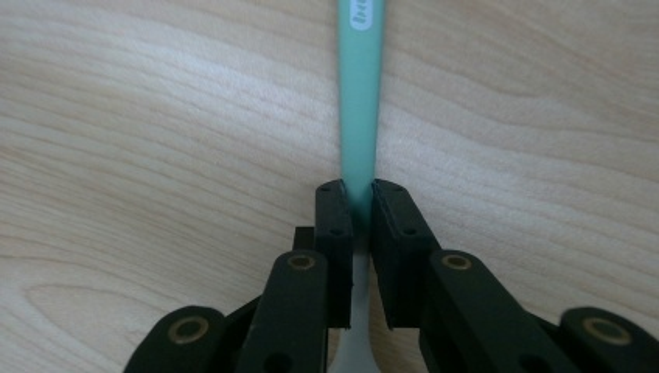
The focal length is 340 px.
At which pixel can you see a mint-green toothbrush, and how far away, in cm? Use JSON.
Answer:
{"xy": [361, 101], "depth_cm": 8.8}

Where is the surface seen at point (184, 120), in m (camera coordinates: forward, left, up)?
(0.118, 0.051, 0.023)

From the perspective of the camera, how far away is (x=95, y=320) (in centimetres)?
11.9

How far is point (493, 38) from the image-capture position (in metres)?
0.116

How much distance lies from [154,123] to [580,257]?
0.156 metres

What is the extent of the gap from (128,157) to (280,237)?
0.200ft

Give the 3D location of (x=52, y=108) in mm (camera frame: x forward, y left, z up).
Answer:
(119, 99, 28)

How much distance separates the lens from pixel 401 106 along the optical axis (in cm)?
11.7

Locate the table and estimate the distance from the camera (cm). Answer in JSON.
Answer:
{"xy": [157, 117], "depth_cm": 11.9}

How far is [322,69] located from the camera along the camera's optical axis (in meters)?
0.117

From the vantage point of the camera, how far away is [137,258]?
0.119 m

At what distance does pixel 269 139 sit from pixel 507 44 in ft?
0.290

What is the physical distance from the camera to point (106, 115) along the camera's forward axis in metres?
0.119

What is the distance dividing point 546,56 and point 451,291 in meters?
0.099

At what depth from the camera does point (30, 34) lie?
120 millimetres

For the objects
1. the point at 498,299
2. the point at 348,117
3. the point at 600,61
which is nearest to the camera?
the point at 498,299

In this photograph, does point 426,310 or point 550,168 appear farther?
point 550,168

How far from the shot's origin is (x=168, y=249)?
11.9cm

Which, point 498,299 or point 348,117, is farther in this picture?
point 348,117
